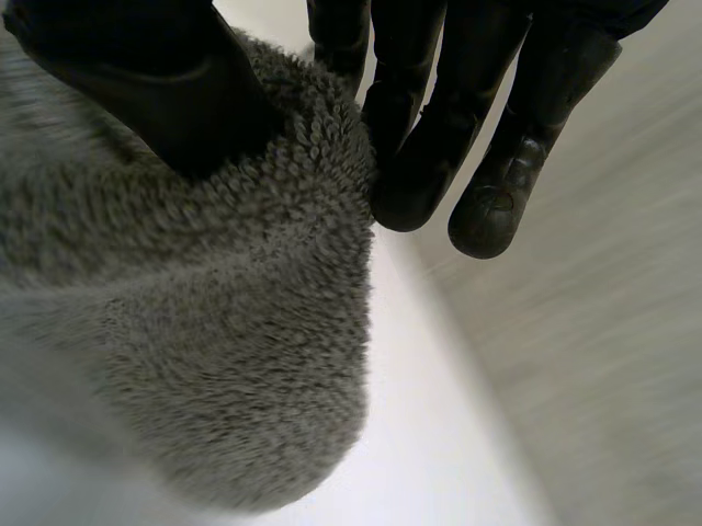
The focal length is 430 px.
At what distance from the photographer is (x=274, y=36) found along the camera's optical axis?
2.634 ft

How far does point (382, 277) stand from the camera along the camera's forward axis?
2.069 ft

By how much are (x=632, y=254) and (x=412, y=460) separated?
0.395m

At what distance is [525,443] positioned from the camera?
0.620 metres

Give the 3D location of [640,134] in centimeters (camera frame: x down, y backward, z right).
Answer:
(-17.0, -58.0, 39.7)

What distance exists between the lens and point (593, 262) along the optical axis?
1.954ft

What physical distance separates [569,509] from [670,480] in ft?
0.422

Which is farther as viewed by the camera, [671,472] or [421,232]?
[421,232]

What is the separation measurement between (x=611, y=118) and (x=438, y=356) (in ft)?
1.363

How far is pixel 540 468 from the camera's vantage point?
1.987 ft

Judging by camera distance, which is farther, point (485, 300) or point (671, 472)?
point (485, 300)

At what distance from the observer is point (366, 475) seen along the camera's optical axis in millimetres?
426

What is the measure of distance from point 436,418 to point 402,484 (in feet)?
0.378

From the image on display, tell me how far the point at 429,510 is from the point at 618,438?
28.9 cm

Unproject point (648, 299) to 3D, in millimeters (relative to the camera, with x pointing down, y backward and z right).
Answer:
(52, -556, 391)

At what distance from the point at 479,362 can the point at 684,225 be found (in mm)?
327

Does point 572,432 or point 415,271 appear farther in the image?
point 415,271

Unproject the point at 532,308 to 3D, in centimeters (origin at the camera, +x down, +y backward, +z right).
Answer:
(7.2, -63.5, 27.3)

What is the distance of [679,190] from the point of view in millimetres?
549

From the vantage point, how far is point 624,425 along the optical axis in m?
0.556

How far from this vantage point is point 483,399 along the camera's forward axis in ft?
2.123
